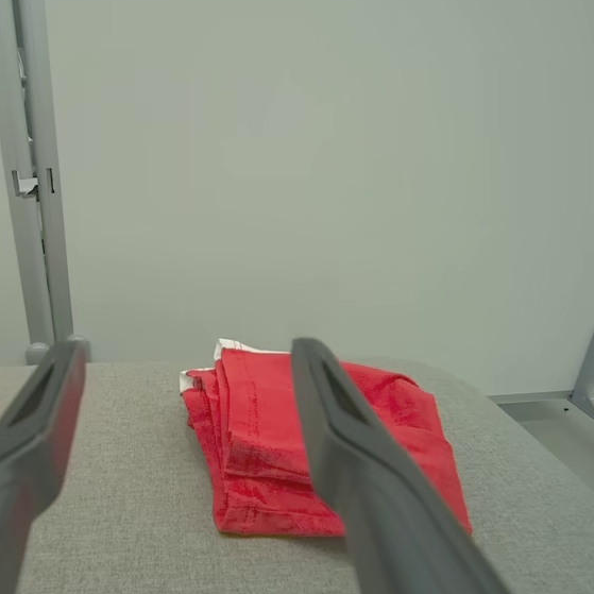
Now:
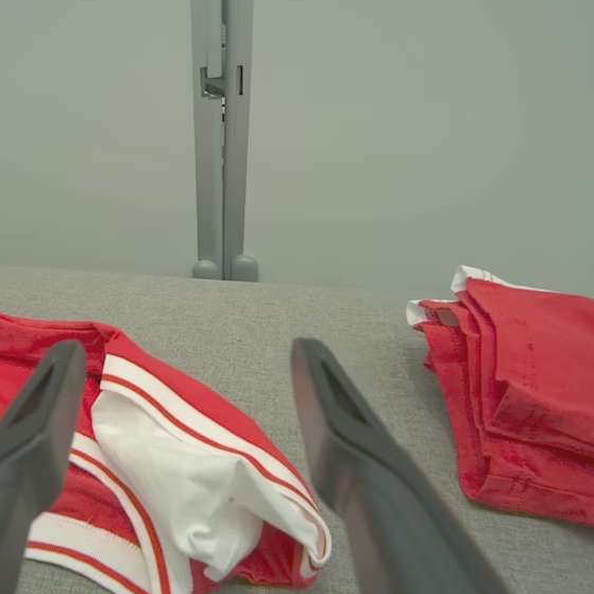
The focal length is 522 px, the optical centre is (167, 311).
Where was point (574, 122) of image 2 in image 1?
[324, 206]
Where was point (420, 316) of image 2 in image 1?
[188, 383]
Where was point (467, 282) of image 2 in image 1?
[222, 351]
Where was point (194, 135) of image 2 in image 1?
[14, 230]
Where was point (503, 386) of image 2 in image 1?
[229, 436]
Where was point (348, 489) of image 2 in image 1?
on the gripper
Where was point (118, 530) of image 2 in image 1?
out of view
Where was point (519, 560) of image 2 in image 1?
[253, 573]
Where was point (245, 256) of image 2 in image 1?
[76, 336]
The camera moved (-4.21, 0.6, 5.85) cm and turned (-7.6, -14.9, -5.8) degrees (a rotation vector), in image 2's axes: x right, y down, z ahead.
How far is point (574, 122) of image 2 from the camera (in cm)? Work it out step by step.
Same point in image 1: (324, 206)
Lens distortion: too large to triangulate
Depth ≈ 60.2 cm
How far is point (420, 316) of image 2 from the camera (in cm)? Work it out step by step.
Same point in image 1: (188, 383)
Lens distortion: small
Corrected for the turn = (188, 383) rotated by (7.6, 14.9, 5.8) degrees = (323, 324)
Disparity in x = 323 − 420 = -97 px
Pixels from centre = 323 − 167 = 156 px
Depth = (focal length × move right − pixels from centre × move ahead) ÷ disparity = (522 × (-4.21) − 156 × 5.85) ÷ (-97) = (-2197.62 − 912.6) ÷ (-97) = -3110.22 ÷ (-97) = 32.1 cm
